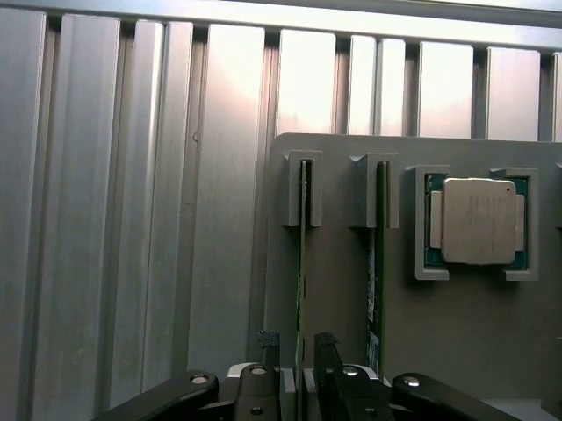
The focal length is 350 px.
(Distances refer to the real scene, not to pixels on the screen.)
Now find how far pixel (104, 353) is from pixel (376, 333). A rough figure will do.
14 cm
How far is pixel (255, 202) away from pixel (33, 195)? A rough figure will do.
12 cm
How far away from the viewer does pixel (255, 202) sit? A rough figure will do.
19 cm
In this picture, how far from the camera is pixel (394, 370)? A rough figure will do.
18 cm
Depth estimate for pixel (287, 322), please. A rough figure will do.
18 cm
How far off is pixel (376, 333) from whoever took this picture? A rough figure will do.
16 cm
